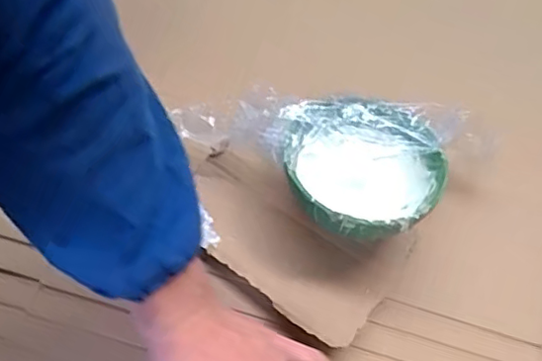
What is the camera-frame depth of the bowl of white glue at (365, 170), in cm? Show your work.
Edge pixels: (283, 169), (447, 169)
Real size across the line of sight ~ 13.7 cm
Size in pixels = 447 - 283 = 164 px
Focal length ~ 600 px
Distance = focal length * real size / size in pixels = 600 * 13.7 / 164 = 50.1 cm
